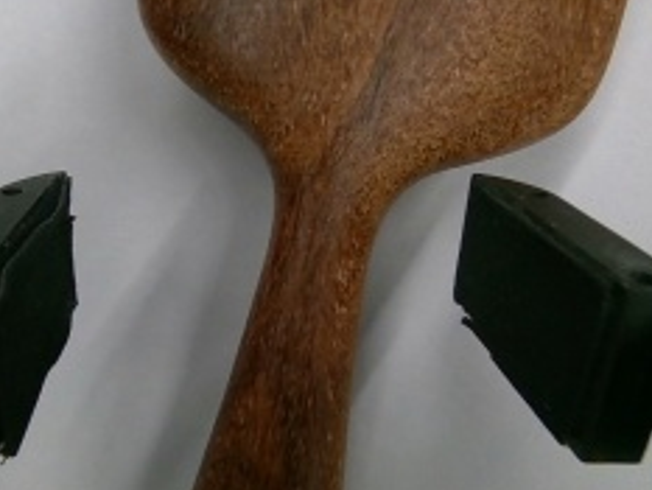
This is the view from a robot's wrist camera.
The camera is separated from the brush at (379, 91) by ten centimetres.
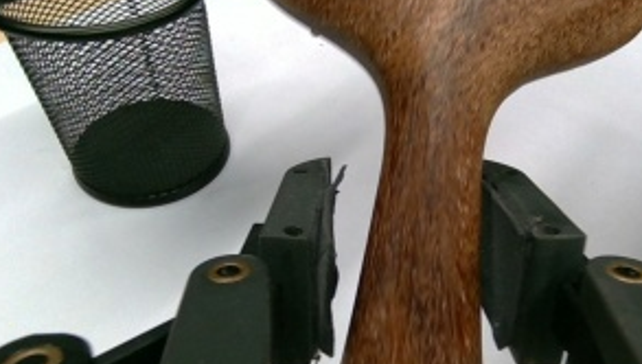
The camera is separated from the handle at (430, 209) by seven centimetres.
